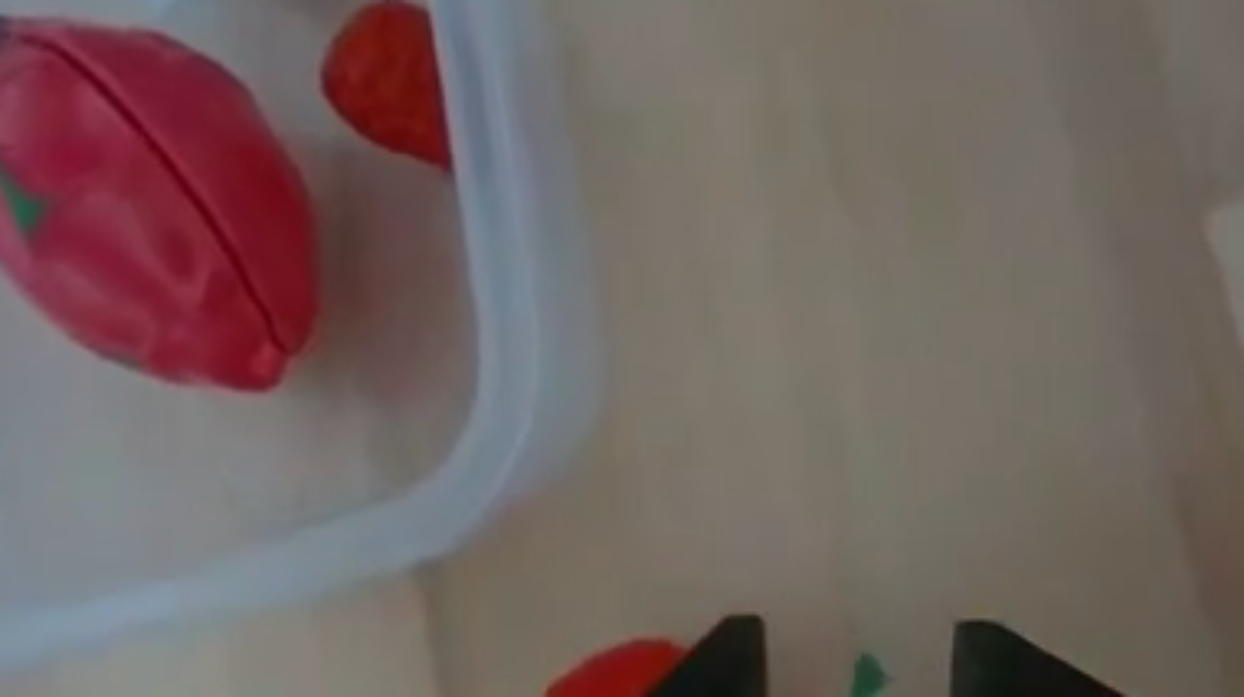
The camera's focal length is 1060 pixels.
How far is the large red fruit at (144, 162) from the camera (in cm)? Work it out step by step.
Real size ≈ 5.3 cm
Edge pixels: (118, 362), (161, 34)
Size in pixels = sqrt((161 - 118)^2 + (362 - 34)^2) = 331 px
Distance = focal length * real size / size in pixels = 1060 * 5.3 / 331 = 17.0 cm
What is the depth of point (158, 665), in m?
0.21
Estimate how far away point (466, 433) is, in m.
0.19
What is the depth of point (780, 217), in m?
0.18
